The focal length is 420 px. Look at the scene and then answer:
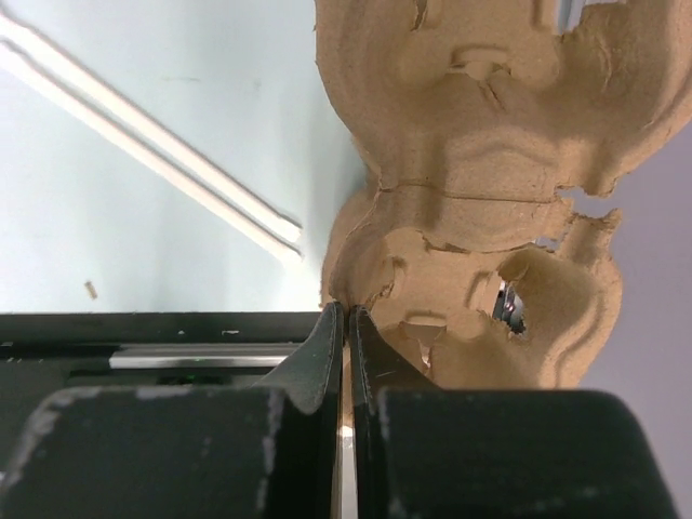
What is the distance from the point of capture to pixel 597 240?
13.6 cm

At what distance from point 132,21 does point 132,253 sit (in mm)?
159

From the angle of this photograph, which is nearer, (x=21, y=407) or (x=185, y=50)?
(x=185, y=50)

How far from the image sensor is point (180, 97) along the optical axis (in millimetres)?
282

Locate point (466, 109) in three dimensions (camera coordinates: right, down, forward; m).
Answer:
(0.033, -0.044, 0.121)

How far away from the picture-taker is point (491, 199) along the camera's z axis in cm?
12.5

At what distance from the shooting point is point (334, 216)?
0.319 meters

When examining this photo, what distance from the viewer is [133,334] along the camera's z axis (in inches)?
13.90

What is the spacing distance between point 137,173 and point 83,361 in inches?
6.70

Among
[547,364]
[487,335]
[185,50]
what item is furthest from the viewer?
[185,50]

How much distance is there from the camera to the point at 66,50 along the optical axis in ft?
0.873

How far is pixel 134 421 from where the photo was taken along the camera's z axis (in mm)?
32

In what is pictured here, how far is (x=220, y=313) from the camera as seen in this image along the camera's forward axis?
347 millimetres

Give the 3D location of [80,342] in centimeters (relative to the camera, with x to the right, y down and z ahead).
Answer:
(-22.7, 6.7, 35.1)

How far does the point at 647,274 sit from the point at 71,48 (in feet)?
1.271

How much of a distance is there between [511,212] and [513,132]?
2.4cm

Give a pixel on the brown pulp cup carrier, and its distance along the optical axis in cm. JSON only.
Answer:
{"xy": [487, 195], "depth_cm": 12.5}

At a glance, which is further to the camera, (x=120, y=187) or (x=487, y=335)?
(x=120, y=187)
